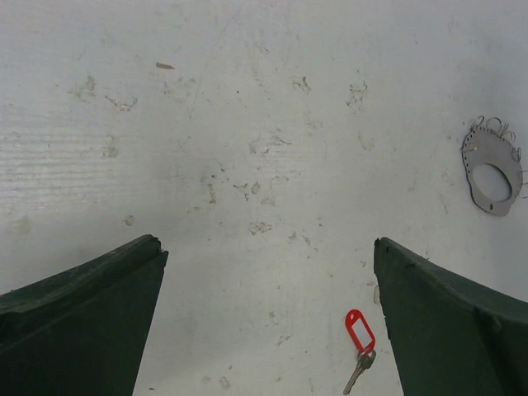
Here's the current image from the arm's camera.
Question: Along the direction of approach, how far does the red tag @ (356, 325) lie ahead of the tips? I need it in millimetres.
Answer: 49mm

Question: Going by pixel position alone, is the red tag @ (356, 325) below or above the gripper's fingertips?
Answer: below

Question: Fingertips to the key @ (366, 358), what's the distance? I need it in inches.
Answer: 10.7in

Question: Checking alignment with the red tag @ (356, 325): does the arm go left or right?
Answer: right

